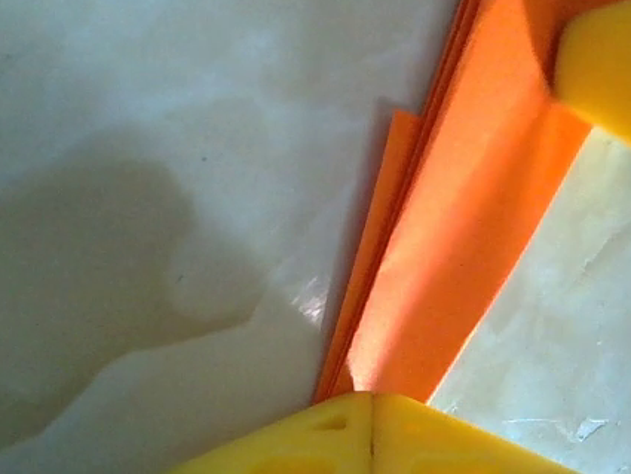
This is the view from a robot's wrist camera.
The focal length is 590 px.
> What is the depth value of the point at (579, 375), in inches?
5.2
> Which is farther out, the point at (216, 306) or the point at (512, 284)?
point at (512, 284)
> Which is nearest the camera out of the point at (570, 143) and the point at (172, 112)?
point at (172, 112)
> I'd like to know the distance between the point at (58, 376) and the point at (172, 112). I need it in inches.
1.3
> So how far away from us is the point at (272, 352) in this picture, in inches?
3.3
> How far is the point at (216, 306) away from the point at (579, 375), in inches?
3.8
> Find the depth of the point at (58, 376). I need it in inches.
2.7
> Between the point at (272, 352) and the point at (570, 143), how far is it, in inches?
2.7
